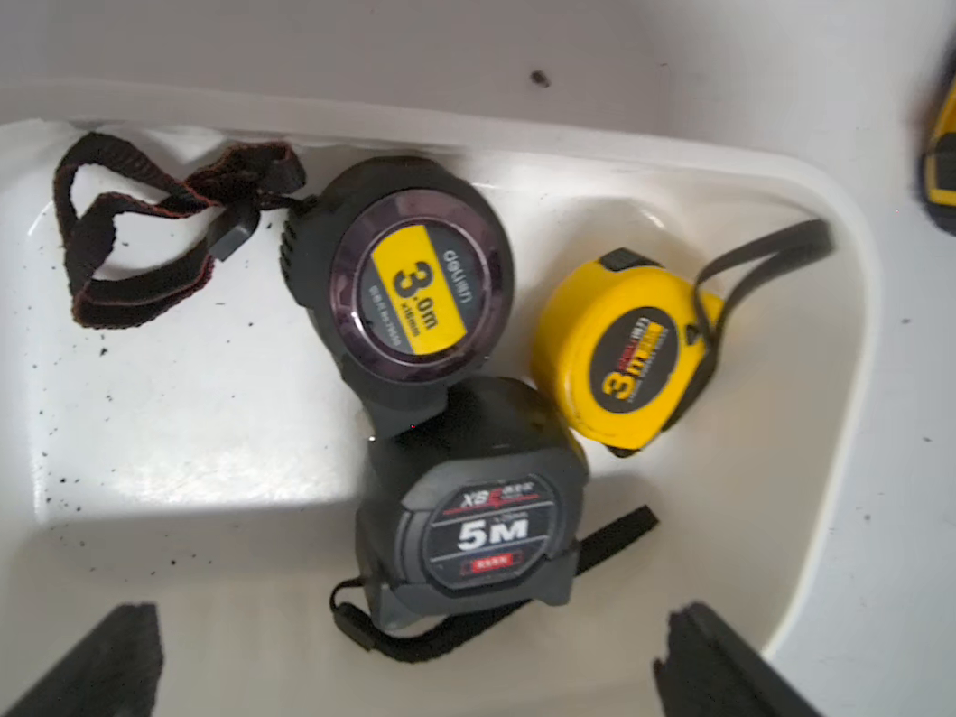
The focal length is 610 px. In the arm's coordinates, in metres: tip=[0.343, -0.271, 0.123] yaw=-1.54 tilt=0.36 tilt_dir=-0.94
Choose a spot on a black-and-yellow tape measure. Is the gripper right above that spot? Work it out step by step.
Black-and-yellow tape measure: at (630, 331)
Spot straight below the gripper: (314, 363)
Error right in the picture ≈ 0.094 m
Error up in the picture ≈ 0.010 m
Picture right, in the arm's axes = (cos(yaw), sin(yaw)) = (cos(-1.54), sin(-1.54)) = (0.031, -1.000)
Picture up, in the arm's axes = (-sin(yaw), cos(yaw)) = (1.000, 0.031)
Move = error right · picture right + error up · picture up = 0.094 · (0.031, -1.000) + 0.010 · (1.000, 0.031) = (0.013, -0.094) m
Goal = tip + move = (0.343, -0.271) + (0.013, -0.094) = (0.356, -0.365) m
Distance to move = √(0.013² + (-0.094)²) = 0.095 m
Lined up (within 0.02 m)? 0.095 ≥ 0.02, so no
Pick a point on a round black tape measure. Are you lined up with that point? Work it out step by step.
Round black tape measure: at (395, 260)
Spot straight below the gripper: (314, 363)
Error right in the picture ≈ 0.016 m
Error up in the picture ≈ 0.040 m
Picture right, in the arm's axes = (cos(yaw), sin(yaw)) = (cos(-1.54), sin(-1.54)) = (0.031, -1.000)
Picture up, in the arm's axes = (-sin(yaw), cos(yaw)) = (1.000, 0.031)
Move = error right · picture right + error up · picture up = 0.016 · (0.031, -1.000) + 0.040 · (1.000, 0.031) = (0.040, -0.015) m
Goal = tip + move = (0.343, -0.271) + (0.040, -0.015) = (0.383, -0.286) m
Distance to move = √(0.040² + (-0.015)²) = 0.043 m
Lined up (within 0.02 m)? 0.043 ≥ 0.02, so no
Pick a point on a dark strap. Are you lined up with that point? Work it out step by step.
Dark strap: at (635, 524)
Spot straight below the gripper: (314, 363)
Error right in the picture ≈ 0.115 m
Error up in the picture ≈ -0.069 m
Picture right, in the arm's axes = (cos(yaw), sin(yaw)) = (cos(-1.54), sin(-1.54)) = (0.031, -1.000)
Picture up, in the arm's axes = (-sin(yaw), cos(yaw)) = (1.000, 0.031)
Move = error right · picture right + error up · picture up = 0.115 · (0.031, -1.000) + (-0.069) · (1.000, 0.031) = (-0.065, -0.117) m
Goal = tip + move = (0.343, -0.271) + (-0.065, -0.117) = (0.278, -0.388) m
Distance to move = √((-0.065)² + (-0.117)²) = 0.134 m
Lined up (within 0.02 m)? 0.134 ≥ 0.02, so no
